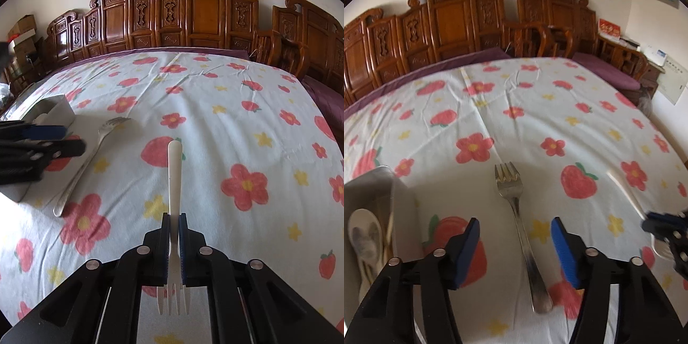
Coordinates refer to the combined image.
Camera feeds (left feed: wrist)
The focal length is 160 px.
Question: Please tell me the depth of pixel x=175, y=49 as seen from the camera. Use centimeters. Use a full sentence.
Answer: From where the picture was taken, pixel x=175, y=49 is about 81.9 cm away.

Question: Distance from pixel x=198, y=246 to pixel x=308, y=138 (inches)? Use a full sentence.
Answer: The distance from pixel x=308, y=138 to pixel x=198, y=246 is 10.3 in.

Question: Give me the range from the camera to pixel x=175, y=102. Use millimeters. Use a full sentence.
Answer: The range from the camera to pixel x=175, y=102 is 256 mm.

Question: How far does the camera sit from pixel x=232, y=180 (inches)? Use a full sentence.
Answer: Along the camera's viewing axis, pixel x=232, y=180 is 6.6 in out.

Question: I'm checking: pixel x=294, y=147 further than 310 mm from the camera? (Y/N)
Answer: N

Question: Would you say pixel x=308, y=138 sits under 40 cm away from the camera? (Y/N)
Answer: Y

